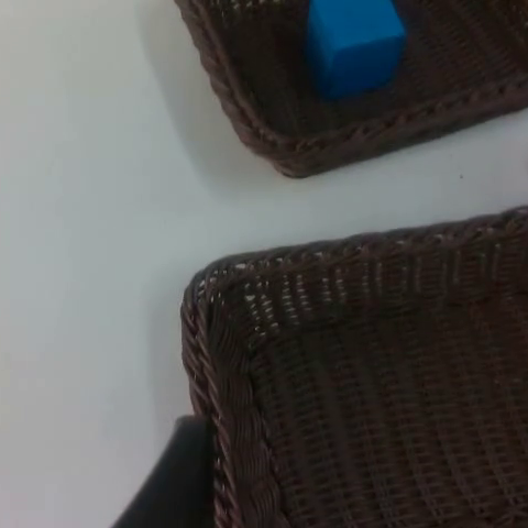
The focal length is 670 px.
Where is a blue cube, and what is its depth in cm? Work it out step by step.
Pixel: (355, 37)
Opposite edges: (306, 49), (403, 49)
Apparent size = 403 - 306 = 97 px
Real size ~ 6.7 cm
Distance = focal length * real size / apparent size = 670 * 6.7 / 97 = 46.3 cm
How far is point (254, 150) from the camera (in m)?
0.405
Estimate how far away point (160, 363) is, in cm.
41.8
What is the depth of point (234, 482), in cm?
32.6
